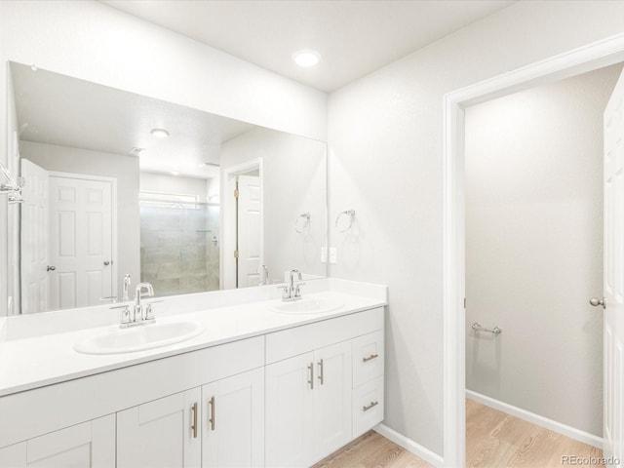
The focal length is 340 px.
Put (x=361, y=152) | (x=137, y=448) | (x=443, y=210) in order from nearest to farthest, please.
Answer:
(x=137, y=448)
(x=443, y=210)
(x=361, y=152)

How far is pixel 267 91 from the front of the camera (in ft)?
7.22

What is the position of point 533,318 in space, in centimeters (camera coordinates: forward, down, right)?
(228, 57, 151)

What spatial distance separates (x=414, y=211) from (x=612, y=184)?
35.8 inches

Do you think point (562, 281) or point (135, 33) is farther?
point (562, 281)

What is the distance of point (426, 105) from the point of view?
1938 millimetres

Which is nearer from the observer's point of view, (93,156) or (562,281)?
(93,156)

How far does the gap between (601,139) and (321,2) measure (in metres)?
1.81

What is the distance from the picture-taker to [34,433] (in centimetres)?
102

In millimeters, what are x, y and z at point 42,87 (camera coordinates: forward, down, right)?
(1474, -645, -1185)

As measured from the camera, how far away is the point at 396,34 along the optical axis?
183cm

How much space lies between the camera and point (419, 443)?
1.96 meters

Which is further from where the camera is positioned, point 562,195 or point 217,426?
point 562,195

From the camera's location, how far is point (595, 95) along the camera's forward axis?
2.02 m

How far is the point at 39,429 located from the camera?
102cm

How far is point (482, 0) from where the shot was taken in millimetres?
1569

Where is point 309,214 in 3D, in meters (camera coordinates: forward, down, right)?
(2.47, -0.15, -0.02)

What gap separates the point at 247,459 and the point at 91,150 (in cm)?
159

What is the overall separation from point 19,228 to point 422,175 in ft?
6.48

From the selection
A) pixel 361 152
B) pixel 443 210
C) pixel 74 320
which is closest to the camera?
pixel 74 320

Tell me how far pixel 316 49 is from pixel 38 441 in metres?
2.14

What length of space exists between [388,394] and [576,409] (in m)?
1.16

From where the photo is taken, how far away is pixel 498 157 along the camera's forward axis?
245 centimetres
